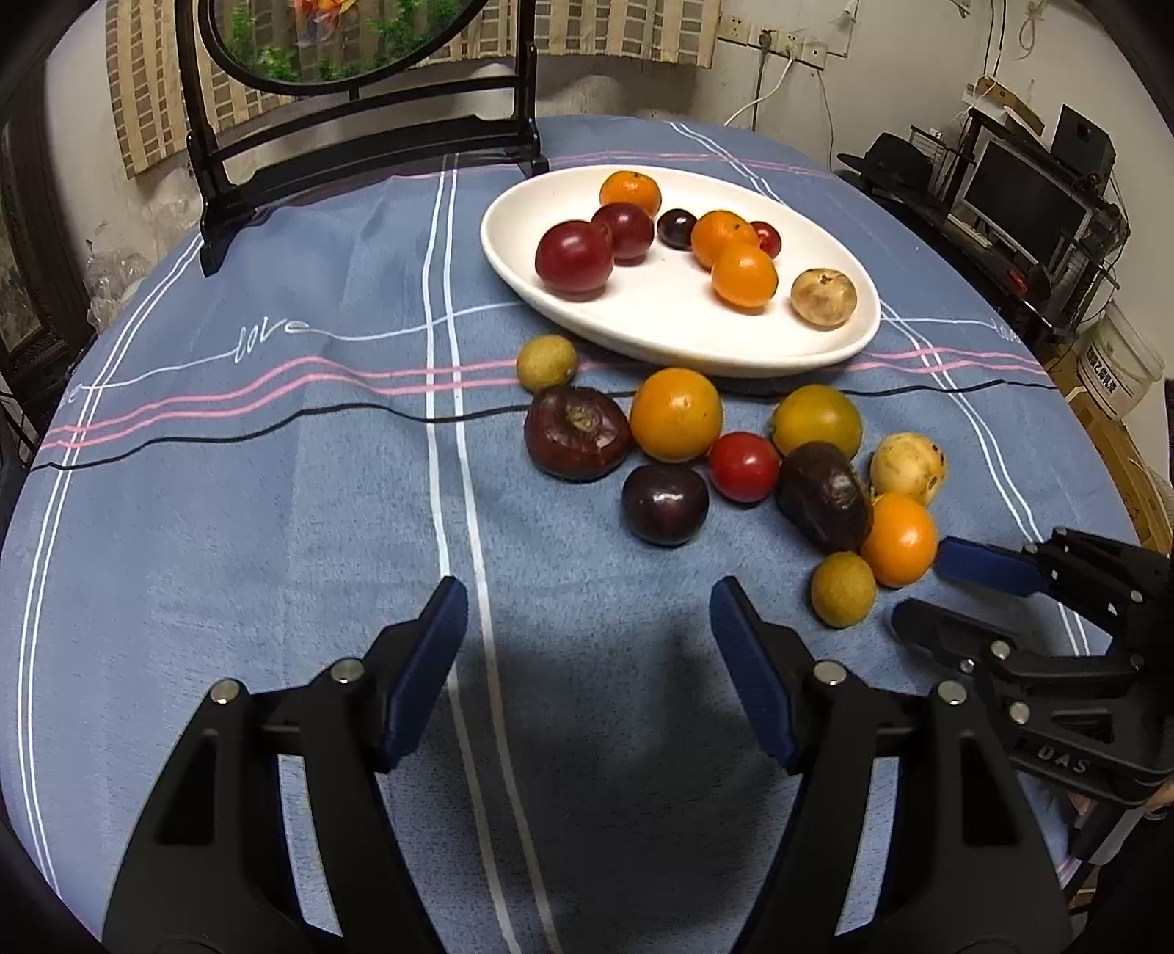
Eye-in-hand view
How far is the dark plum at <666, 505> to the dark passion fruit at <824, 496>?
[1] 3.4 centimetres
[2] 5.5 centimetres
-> [2] 5.5 centimetres
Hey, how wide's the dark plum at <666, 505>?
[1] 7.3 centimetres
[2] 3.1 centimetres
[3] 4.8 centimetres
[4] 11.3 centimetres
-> [2] 3.1 centimetres
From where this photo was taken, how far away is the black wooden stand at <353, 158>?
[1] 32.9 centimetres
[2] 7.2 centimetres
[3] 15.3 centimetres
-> [1] 32.9 centimetres
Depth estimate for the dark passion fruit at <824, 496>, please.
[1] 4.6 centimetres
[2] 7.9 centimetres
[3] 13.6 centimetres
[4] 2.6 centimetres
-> [3] 13.6 centimetres
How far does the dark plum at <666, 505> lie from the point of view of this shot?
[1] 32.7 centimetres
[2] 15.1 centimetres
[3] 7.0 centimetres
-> [2] 15.1 centimetres
